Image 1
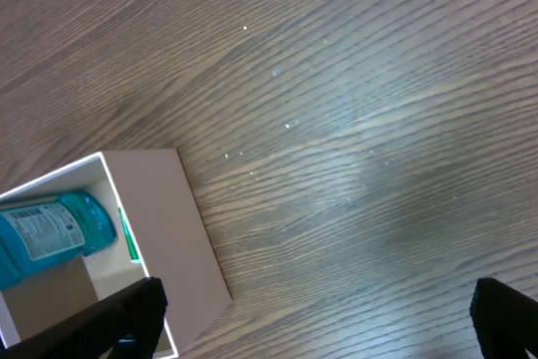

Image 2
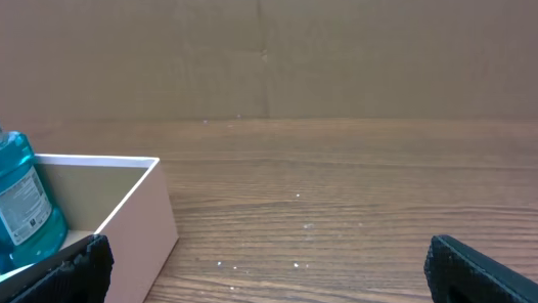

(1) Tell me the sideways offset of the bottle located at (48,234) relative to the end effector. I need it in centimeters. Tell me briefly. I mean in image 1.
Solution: 26.9 cm to the left, roughly.
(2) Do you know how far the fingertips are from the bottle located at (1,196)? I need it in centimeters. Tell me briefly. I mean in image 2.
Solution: 30.7 cm.
